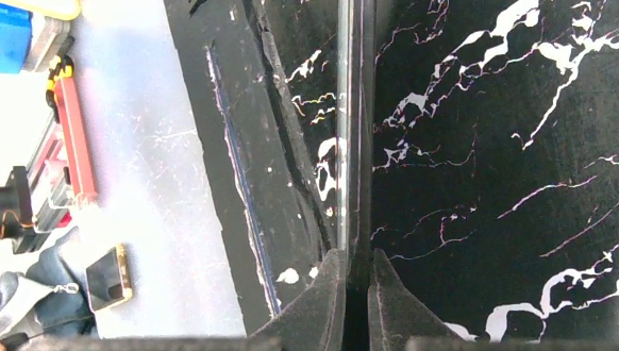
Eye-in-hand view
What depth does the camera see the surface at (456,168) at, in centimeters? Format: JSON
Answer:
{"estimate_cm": 25.5}
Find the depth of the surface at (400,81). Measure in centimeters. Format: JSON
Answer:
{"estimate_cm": 28.4}
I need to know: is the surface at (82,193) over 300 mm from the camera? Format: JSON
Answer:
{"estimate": true}
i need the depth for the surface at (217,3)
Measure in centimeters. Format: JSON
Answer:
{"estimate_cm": 44.9}
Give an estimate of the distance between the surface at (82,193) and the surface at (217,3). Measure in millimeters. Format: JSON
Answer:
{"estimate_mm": 431}
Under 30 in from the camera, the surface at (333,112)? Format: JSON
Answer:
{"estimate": true}
